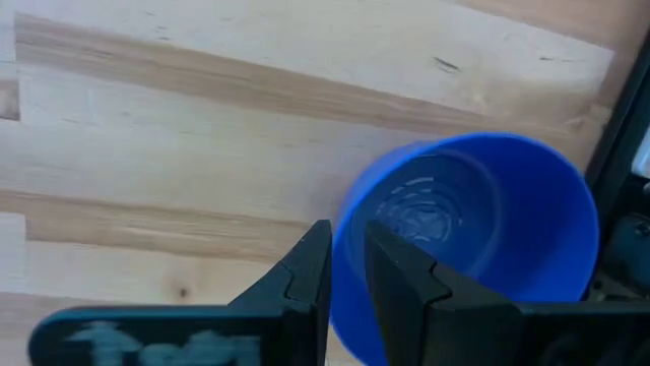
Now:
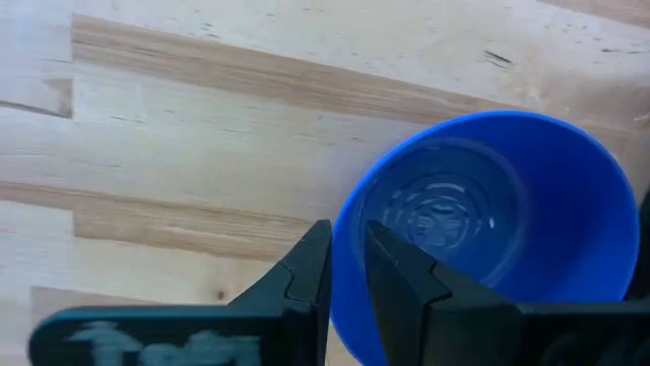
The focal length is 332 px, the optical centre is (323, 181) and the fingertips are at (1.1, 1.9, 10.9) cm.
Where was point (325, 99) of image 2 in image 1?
[283, 102]
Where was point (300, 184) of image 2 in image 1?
[262, 184]
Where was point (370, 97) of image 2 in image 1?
[327, 100]
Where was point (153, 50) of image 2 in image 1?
[104, 52]
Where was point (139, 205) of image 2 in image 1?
[95, 207]
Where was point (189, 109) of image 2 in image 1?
[145, 111]
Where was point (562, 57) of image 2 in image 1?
[503, 64]
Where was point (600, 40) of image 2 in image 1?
[537, 48]
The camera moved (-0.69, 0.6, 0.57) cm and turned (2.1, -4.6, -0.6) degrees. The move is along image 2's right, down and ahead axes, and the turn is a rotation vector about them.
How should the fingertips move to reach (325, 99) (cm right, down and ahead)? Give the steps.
Same point in image 1: (283, 102)
Lens distortion: small
Corrected for the turn = (283, 102) rotated by (-2.1, 4.6, 0.6) degrees = (311, 115)
Parallax in y = 115 - 99 = 16 px
Pixels from centre = 115 - 181 = -66 px
Depth = (focal length * move down - pixels from centre * move ahead) / parallax = (332 * 0.6 - (-66) * 0.57) / 16 = (199.2 - (-37.62)) / 16 = 236.82 / 16 = 14.8 cm
Right of the camera = (x - centre x) * depth / focal length = (325 - 323) * 14.8 / 332 = 0.1 cm
Down from the camera = (y - centre y) * depth / focal length = (99 - 181) * 14.8 / 332 = -3.7 cm
From the fingertips = (right, down, depth) - fingertips = (0.1, -3.7, 14.8) - (1.1, 1.9, 10.9) = (-1.0, -5.6, 3.9) cm
Between the fingers? no
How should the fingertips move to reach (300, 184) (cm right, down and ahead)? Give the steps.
Same point in image 1: (262, 184)
Lens distortion: small
Corrected for the turn = (262, 184) rotated by (-2.1, 4.6, 0.6) degrees = (289, 196)
Parallax in y = 196 - 184 = 12 px
Pixels from centre = 196 - 181 = 15 px
Depth = (focal length * move down - pixels from centre * move ahead) / parallax = (332 * 0.6 - 15 * 0.57) / 12 = (199.2 - 8.55) / 12 = 190.65 / 12 = 15.9 cm
Right of the camera = (x - centre x) * depth / focal length = (300 - 323) * 15.9 / 332 = -1.1 cm
Down from the camera = (y - centre y) * depth / focal length = (184 - 181) * 15.9 / 332 = 0.1 cm
From the fingertips = (right, down, depth) - fingertips = (-1.1, 0.1, 15.9) - (1.1, 1.9, 10.9) = (-2.2, -1.8, 5.0) cm
Between the fingers? no
